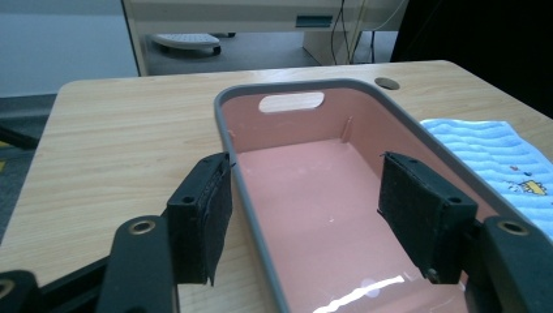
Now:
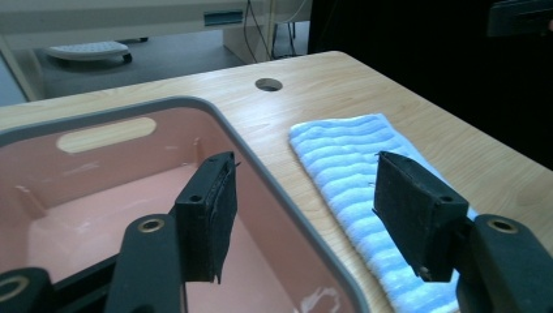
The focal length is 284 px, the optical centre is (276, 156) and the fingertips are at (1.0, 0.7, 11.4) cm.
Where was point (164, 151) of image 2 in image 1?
[320, 124]
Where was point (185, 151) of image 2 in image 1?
[335, 127]
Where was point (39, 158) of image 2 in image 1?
[246, 112]
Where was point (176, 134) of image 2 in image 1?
[335, 111]
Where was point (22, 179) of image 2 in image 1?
[233, 125]
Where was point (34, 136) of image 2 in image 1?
[251, 93]
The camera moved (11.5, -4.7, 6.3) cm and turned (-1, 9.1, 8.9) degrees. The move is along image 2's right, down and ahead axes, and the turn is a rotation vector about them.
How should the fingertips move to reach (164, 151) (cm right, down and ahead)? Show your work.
In image 1: (320, 124)
Lens distortion: small
With the camera's turn undone = (320, 124) rotated by (1, -9.1, -8.9) degrees = (269, 116)
Parallax in x = 269 - 164 = 105 px
Pixels from centre = 269 - 276 = -7 px
Depth = (focal length * move right - pixels from centre * move ahead) / parallax = (284 * 11.5 - (-7) * 6.3) / 105 = (3266 - (-44.1)) / 105 = 3310.1 / 105 = 31.5 cm
Right of the camera = (x - centre x) * depth / focal length = (164 - 276) * 31.5 / 284 = -12.4 cm
Down from the camera = (y - centre y) * depth / focal length = (151 - 156) * 31.5 / 284 = -0.6 cm
Offset = (right, down, depth) - fingertips = (-12.4, -0.6, 31.5) - (1.0, 0.7, 11.4) = (-13.4, -1.3, 20.1) cm
Between the fingers? no
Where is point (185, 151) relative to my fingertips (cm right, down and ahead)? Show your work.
In image 1: (335, 127)
Lens distortion: small
With the camera's turn undone = (335, 127) rotated by (1, -9.1, -8.9) degrees = (284, 117)
Parallax in x = 284 - 185 = 99 px
Pixels from centre = 284 - 276 = 8 px
Depth = (focal length * move right - pixels from centre * move ahead) / parallax = (284 * 11.5 - 8 * 6.3) / 99 = (3266 - 50.4) / 99 = 3215.6 / 99 = 32.5 cm
Right of the camera = (x - centre x) * depth / focal length = (185 - 276) * 32.5 / 284 = -10.4 cm
Down from the camera = (y - centre y) * depth / focal length = (151 - 156) * 32.5 / 284 = -0.6 cm
Offset = (right, down, depth) - fingertips = (-10.4, -0.6, 32.5) - (1.0, 0.7, 11.4) = (-11.4, -1.3, 21.1) cm
Between the fingers? no
